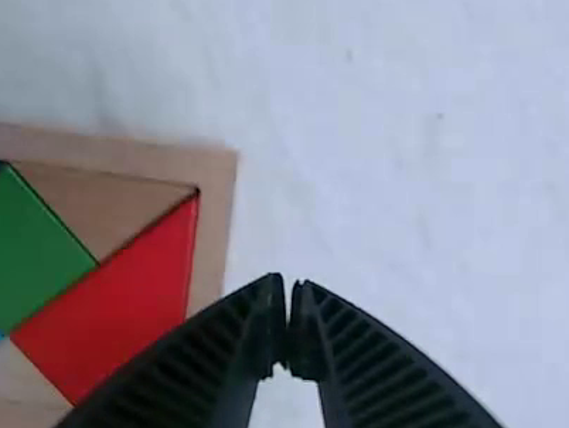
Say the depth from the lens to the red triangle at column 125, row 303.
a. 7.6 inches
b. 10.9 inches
a
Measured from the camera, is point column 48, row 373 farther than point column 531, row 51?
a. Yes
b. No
a
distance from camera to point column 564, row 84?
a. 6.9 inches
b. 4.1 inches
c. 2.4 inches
a
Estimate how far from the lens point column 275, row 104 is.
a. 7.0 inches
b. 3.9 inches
a
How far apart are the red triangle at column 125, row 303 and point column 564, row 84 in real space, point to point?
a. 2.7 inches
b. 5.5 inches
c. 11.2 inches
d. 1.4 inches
b
